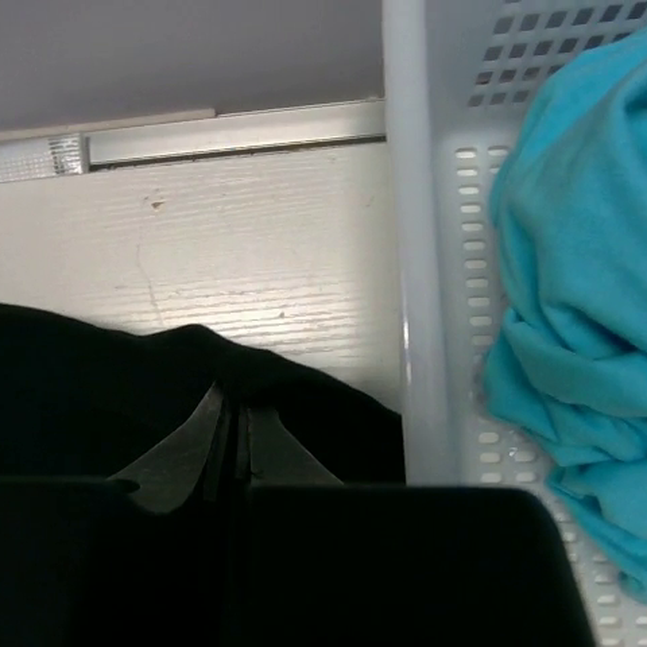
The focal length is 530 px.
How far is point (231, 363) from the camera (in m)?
0.254
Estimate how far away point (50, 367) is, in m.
0.269
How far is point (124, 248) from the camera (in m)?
0.283
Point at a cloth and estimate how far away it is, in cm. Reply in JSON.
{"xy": [591, 367], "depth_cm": 17.5}
